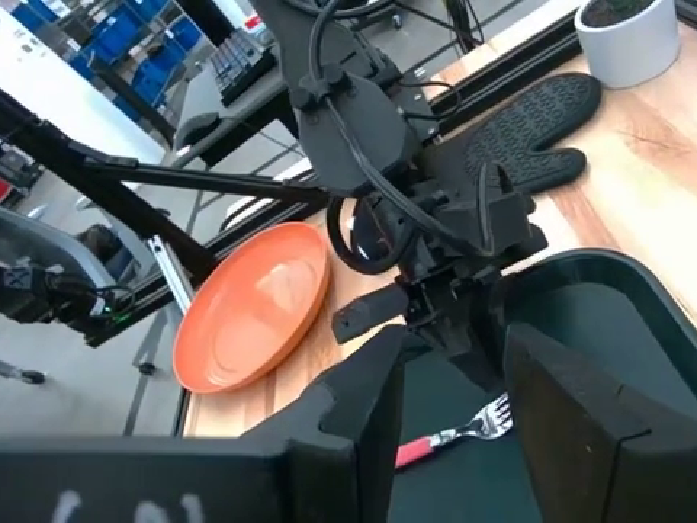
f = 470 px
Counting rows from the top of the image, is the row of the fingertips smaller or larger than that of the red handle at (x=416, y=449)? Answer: The row number is smaller for the fingertips.
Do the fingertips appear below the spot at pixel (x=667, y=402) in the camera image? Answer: No.
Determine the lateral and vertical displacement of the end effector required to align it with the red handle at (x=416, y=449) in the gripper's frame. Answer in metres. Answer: Go 0.006m left and 0.222m down.
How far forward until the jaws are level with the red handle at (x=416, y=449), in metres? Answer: The red handle at (x=416, y=449): 0.215m.
